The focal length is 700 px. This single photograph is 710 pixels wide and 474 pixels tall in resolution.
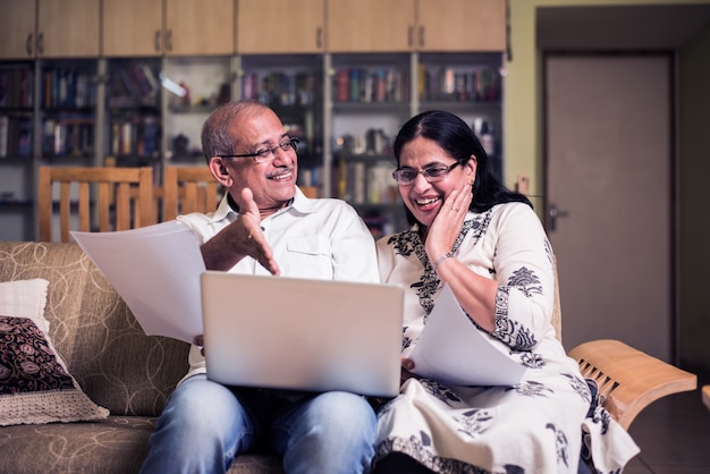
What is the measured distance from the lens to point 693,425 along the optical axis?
10.2 ft

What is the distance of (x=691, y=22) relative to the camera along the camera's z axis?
174 inches

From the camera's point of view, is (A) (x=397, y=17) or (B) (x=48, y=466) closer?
(B) (x=48, y=466)

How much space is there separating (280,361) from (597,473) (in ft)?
1.97

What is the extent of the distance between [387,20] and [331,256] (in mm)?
2803

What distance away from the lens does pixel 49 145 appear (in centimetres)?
428

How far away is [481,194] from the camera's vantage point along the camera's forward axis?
1.61 m

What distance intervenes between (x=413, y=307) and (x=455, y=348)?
1.02 feet

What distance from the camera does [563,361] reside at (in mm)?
1394

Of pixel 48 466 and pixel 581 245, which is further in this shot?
pixel 581 245

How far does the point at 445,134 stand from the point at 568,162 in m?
3.59

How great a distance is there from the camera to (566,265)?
488cm

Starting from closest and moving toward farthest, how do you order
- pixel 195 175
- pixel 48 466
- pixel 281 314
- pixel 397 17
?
pixel 281 314 → pixel 48 466 → pixel 195 175 → pixel 397 17

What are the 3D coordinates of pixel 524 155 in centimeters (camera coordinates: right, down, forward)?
(102, -49, 422)

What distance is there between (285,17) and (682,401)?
3.01 meters

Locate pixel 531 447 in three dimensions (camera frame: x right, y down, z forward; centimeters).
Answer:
(28, 34, 113)

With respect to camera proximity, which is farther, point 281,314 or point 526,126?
point 526,126

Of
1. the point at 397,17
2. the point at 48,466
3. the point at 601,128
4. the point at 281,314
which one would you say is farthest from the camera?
the point at 601,128

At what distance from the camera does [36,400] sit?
1566mm

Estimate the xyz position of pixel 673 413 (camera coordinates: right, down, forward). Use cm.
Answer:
(152, 84, 336)

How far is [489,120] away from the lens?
4.07 m

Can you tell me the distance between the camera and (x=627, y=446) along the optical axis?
4.07 ft

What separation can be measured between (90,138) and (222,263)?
127 inches
